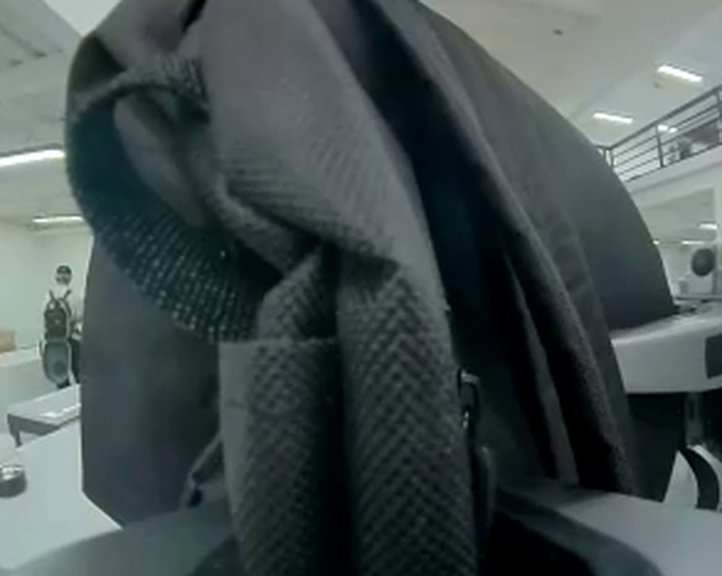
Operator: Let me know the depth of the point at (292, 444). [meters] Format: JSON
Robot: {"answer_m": 0.079}
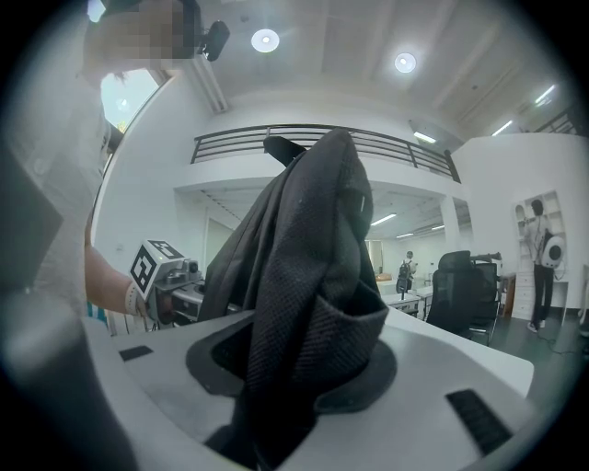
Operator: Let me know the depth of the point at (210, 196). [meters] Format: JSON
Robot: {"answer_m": 2.885}
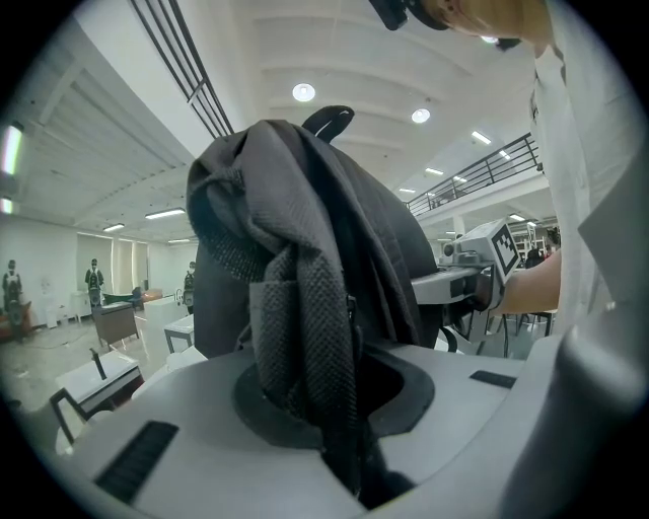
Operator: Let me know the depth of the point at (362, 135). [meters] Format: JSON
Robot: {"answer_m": 4.816}
